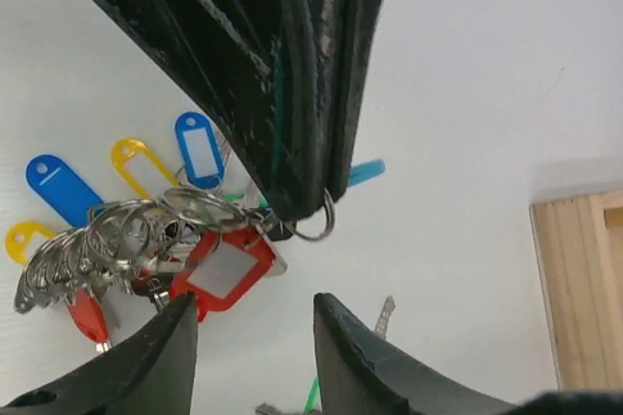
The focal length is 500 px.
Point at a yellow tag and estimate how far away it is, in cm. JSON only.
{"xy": [135, 161], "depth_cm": 28.6}
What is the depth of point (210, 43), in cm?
10.0
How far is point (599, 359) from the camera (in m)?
0.384
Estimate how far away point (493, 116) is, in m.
0.415
